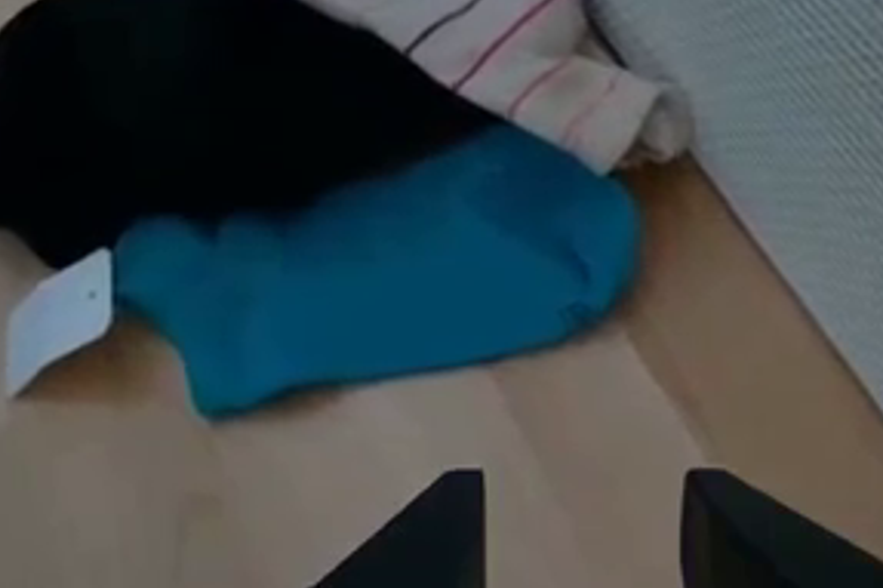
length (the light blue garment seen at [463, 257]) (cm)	16
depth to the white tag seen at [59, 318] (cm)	33
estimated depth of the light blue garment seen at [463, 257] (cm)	32
